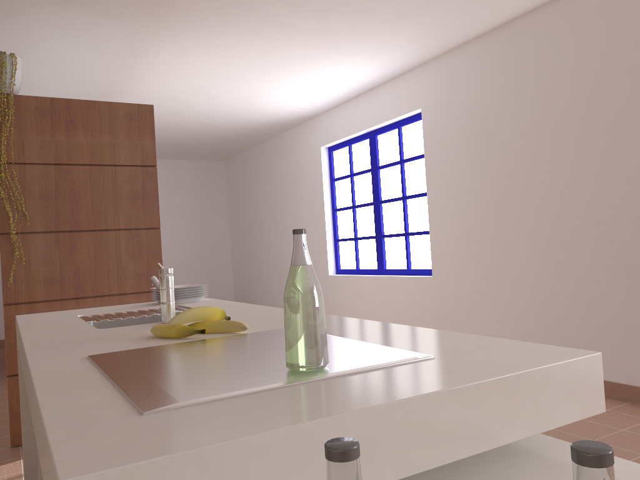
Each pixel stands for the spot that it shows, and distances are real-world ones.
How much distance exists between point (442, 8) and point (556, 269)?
1.84 metres

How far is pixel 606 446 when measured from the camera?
0.32 meters

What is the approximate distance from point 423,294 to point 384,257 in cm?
76

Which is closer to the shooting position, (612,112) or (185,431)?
(185,431)

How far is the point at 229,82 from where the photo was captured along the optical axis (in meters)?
4.82

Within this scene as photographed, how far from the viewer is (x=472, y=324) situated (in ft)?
14.1

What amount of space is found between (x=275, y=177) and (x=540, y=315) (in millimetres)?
4258

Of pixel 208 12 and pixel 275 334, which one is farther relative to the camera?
pixel 208 12

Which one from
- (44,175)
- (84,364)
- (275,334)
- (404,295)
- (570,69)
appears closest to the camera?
(84,364)

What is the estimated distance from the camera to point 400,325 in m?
1.37

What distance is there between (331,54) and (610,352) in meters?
2.85

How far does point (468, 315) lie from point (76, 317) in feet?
10.1

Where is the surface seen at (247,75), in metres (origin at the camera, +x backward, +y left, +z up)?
(-4.65, 0.61, 1.38)

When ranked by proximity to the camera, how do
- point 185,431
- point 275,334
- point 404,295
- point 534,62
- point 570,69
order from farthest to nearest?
point 404,295 → point 534,62 → point 570,69 → point 275,334 → point 185,431

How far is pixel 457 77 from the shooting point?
170 inches

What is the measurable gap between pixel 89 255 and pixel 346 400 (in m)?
2.99

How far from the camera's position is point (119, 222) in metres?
3.44

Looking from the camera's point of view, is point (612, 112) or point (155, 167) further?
point (155, 167)

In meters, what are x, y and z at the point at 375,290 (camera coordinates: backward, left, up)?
(-5.39, -0.54, -0.50)

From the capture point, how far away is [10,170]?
3158 millimetres

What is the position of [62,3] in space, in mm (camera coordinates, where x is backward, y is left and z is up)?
(-3172, 1472, 1354)

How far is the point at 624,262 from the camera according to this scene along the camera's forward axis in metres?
3.23

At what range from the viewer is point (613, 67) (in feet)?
10.6
